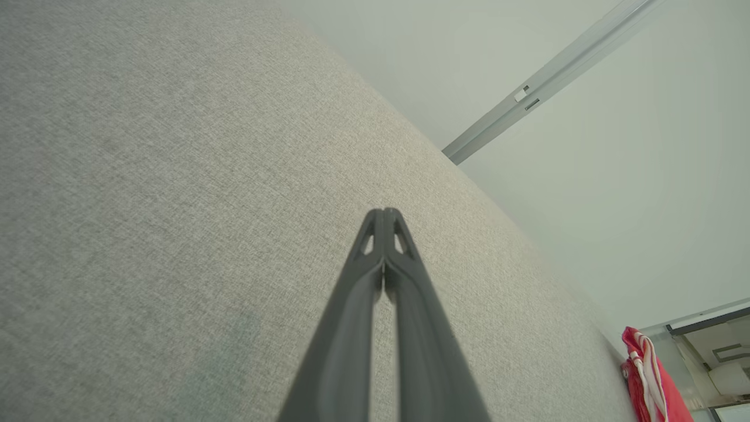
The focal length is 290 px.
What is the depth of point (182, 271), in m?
0.136
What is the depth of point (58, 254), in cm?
11.0
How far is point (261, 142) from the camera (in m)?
0.203
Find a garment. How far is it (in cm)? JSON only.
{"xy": [660, 406], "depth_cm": 32.5}
